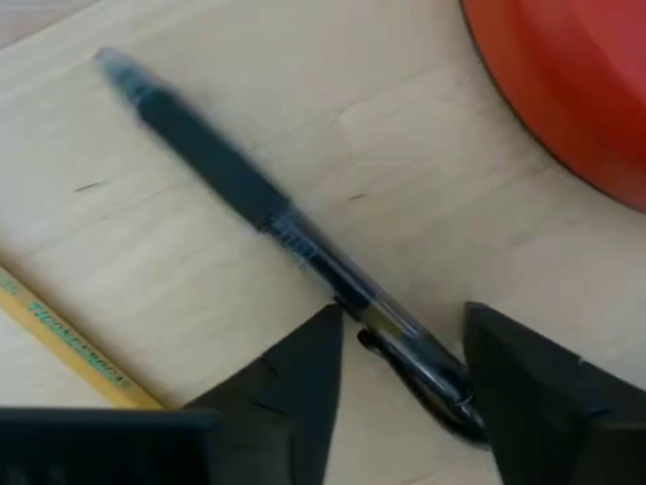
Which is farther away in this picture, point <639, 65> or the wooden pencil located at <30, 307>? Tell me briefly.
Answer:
The wooden pencil located at <30, 307> sits farther back.
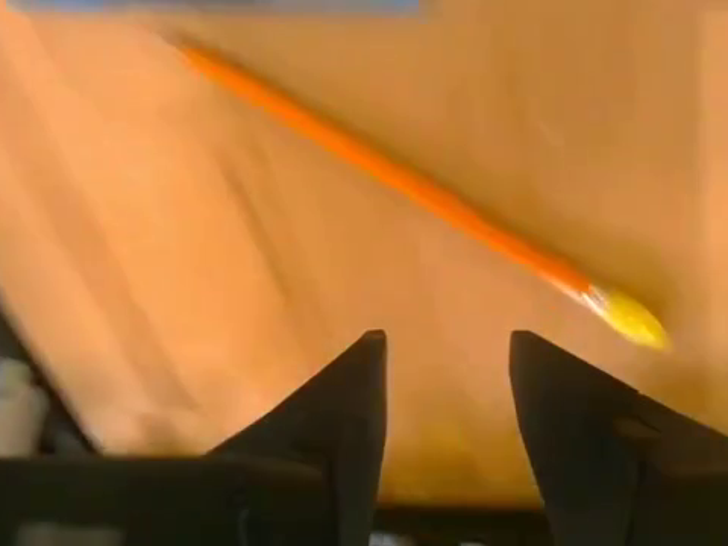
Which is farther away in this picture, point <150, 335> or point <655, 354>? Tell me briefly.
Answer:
Point <150, 335> sits farther back.
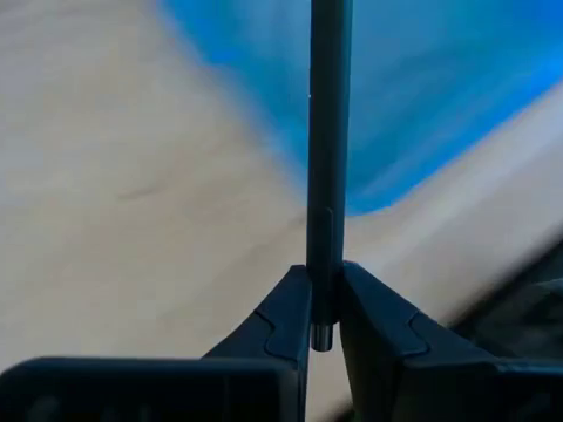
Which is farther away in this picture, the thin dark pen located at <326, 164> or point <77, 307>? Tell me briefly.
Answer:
Point <77, 307> sits farther back.
